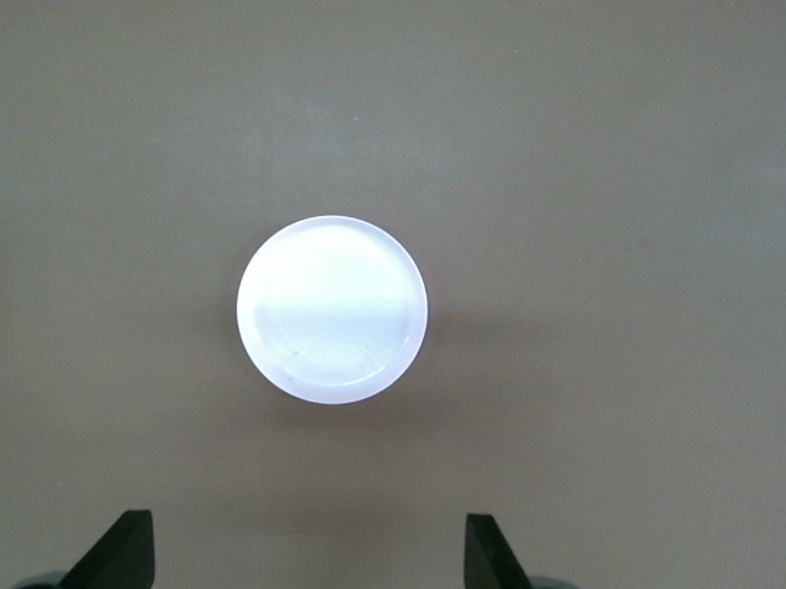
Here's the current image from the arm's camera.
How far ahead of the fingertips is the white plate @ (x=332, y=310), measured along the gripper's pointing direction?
37.3 centimeters
